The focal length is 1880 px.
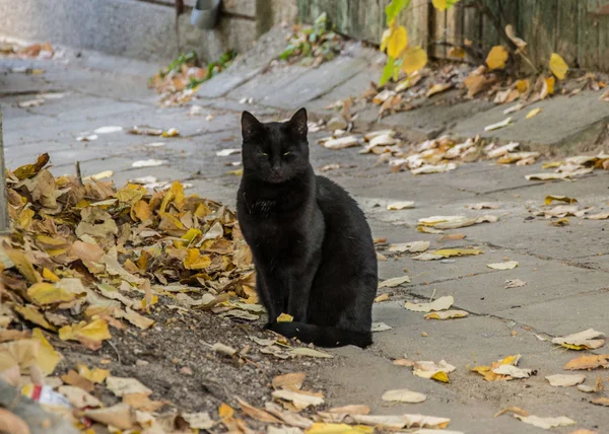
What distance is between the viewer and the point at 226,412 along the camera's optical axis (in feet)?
16.9

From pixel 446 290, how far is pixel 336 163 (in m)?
6.05

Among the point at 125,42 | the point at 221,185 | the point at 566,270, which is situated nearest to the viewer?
the point at 566,270

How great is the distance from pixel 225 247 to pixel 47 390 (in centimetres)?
445

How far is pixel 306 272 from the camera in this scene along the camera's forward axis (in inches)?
285

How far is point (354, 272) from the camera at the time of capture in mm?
7288

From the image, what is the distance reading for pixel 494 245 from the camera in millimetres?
9414

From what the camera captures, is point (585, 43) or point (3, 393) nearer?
point (3, 393)

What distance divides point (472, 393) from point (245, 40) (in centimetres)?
1576

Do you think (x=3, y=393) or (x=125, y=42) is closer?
(x=3, y=393)

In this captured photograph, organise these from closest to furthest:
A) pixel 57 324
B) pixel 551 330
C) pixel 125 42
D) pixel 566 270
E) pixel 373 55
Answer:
pixel 57 324, pixel 551 330, pixel 566 270, pixel 373 55, pixel 125 42

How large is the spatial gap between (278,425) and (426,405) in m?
0.66

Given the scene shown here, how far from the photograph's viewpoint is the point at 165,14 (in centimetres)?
2344

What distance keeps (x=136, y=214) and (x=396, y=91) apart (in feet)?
24.8

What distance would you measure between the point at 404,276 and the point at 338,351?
1.94 m

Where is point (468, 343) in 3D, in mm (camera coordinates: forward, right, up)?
(6871, 598, -461)

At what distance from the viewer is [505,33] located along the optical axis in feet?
50.6

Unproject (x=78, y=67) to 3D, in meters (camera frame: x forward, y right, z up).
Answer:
(25.94, -3.11, 2.06)

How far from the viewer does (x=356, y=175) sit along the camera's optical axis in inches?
527

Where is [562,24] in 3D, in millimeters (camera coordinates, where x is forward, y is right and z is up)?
(14749, 2022, 1506)

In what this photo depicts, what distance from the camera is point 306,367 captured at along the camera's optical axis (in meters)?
6.36

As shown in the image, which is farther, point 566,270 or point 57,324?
point 566,270

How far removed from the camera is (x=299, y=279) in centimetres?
726
